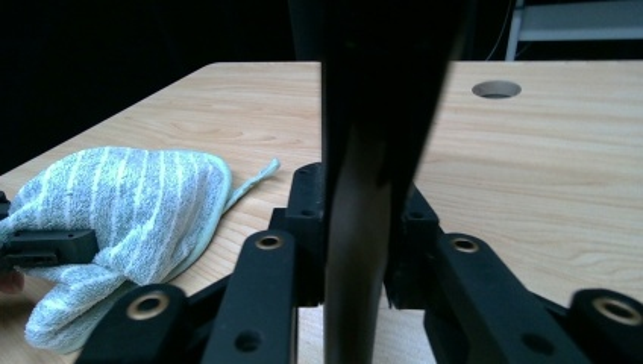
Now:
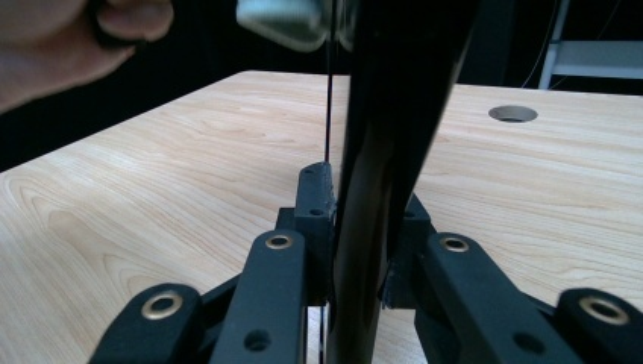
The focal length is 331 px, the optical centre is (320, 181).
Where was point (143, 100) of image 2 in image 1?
[104, 103]
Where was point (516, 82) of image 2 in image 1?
[483, 52]
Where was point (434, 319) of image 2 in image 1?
on the gripper
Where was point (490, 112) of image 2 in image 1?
[473, 90]
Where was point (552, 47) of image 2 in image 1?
[517, 14]
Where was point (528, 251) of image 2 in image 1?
[535, 237]
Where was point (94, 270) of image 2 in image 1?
hidden
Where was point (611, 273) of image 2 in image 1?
[622, 254]
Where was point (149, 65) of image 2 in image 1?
[106, 65]
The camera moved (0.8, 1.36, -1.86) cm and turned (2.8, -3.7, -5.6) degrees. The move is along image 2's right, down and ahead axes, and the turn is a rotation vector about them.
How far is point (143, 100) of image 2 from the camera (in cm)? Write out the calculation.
In image 1: (104, 103)
Lens distortion: small
Without the rotation = (104, 103) rotated by (-2.8, 3.7, 5.6) degrees = (143, 104)
Parallax in y = 104 - 100 = 4 px, too small to triangulate
Depth by eye ≈ 112.4 cm
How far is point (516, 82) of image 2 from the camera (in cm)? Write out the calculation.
In image 1: (483, 52)
Lens distortion: small
Without the rotation = (483, 52) rotated by (-2.8, 3.7, 5.6) degrees = (519, 84)
Parallax in x = 519 - 516 = 3 px, too small to triangulate
Depth by eye ≈ 155.2 cm
